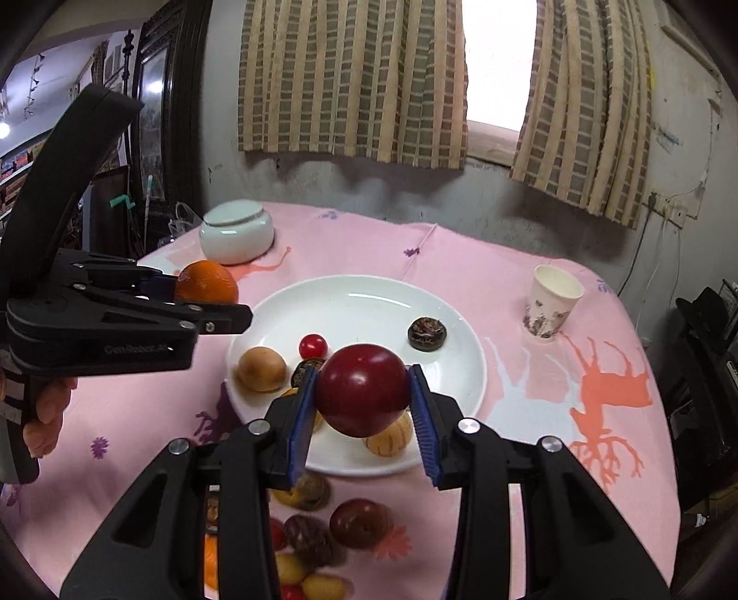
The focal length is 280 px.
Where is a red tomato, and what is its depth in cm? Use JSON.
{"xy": [313, 346], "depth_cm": 27.0}
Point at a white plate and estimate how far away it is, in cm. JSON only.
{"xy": [349, 309], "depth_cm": 35.2}
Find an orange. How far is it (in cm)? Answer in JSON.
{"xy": [203, 280], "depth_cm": 14.4}
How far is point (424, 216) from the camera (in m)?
0.99
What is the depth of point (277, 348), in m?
0.30
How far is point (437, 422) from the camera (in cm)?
7.7
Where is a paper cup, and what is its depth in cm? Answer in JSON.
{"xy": [547, 298], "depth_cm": 28.3}
